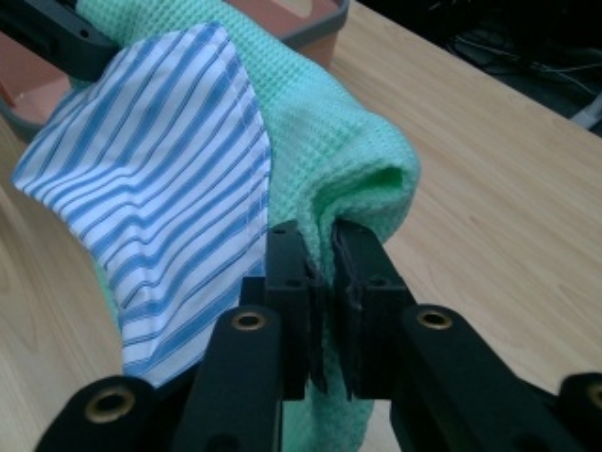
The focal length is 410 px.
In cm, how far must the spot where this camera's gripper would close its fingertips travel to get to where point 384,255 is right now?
3.1

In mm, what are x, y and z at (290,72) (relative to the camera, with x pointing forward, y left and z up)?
(131, 3, 49)

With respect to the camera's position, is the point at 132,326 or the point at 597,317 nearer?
the point at 132,326

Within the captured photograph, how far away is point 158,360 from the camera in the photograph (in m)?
0.12

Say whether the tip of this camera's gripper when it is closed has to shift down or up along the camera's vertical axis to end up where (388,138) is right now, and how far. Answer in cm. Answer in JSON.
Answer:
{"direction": "up", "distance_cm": 2.7}

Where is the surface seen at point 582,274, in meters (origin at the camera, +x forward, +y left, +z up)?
(0.300, -0.201, -0.034)

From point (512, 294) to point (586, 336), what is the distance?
4.9cm

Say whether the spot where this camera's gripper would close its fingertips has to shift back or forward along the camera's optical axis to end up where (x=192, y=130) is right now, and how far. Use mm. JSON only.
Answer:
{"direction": "forward", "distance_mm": 29}

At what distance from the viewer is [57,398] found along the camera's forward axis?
21.6cm

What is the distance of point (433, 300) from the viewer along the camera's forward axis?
27.5 centimetres

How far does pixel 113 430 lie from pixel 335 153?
0.07m

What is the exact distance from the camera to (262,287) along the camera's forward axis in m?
0.08

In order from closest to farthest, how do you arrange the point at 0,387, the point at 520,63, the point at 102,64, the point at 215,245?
the point at 215,245
the point at 102,64
the point at 0,387
the point at 520,63

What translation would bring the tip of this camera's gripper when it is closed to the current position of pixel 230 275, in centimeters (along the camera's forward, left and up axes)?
(0.4, 2.4, -0.8)

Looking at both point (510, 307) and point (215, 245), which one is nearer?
point (215, 245)

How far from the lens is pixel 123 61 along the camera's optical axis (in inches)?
5.53

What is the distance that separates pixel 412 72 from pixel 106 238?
39.1cm

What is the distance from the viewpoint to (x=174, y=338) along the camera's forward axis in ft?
0.39

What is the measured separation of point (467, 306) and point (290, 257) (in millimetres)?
225

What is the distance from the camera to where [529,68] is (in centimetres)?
158.7

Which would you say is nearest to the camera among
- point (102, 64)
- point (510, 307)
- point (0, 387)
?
point (102, 64)

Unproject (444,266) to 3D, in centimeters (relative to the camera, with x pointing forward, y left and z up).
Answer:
(29.3, -10.1, -2.9)

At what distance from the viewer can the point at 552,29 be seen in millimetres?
1464

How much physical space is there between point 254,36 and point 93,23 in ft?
0.19

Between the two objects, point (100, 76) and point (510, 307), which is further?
point (510, 307)

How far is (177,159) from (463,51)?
1843mm

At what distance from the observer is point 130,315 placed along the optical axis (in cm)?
12.7
